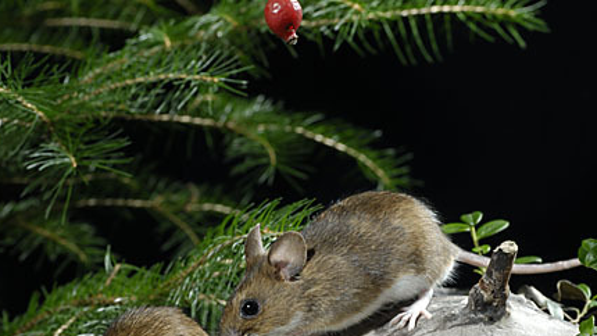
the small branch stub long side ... 29 millimetres
